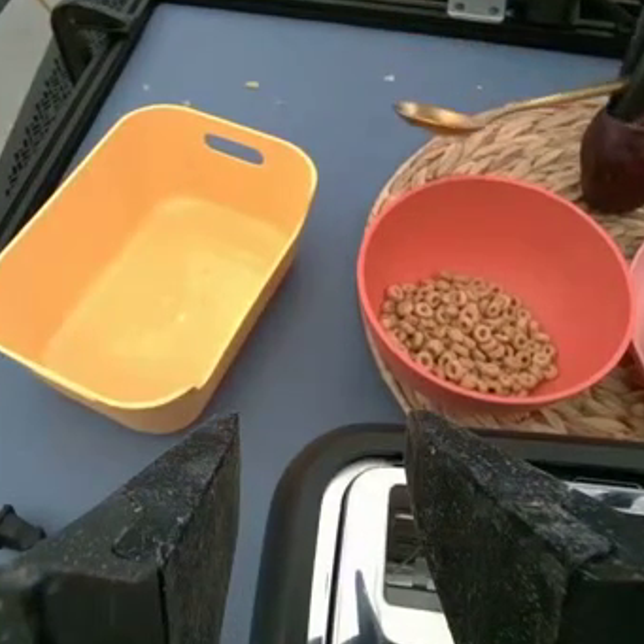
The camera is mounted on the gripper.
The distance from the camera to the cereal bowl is 38.6 centimeters.
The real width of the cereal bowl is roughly 14.7 centimeters.
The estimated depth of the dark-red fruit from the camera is 38.3 centimeters.
